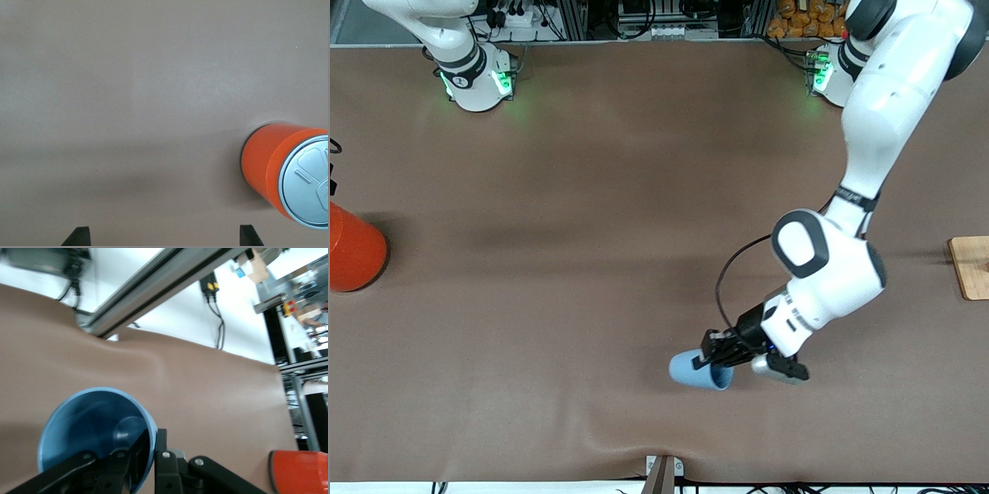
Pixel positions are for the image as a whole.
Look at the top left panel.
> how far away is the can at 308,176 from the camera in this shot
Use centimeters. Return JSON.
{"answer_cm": 40}
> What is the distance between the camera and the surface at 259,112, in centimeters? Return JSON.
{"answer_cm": 60}
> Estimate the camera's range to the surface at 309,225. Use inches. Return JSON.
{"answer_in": 16}
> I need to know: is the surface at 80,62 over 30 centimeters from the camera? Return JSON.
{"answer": true}
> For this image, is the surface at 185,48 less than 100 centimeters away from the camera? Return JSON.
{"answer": true}
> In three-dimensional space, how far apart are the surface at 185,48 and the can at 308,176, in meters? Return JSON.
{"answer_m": 0.38}
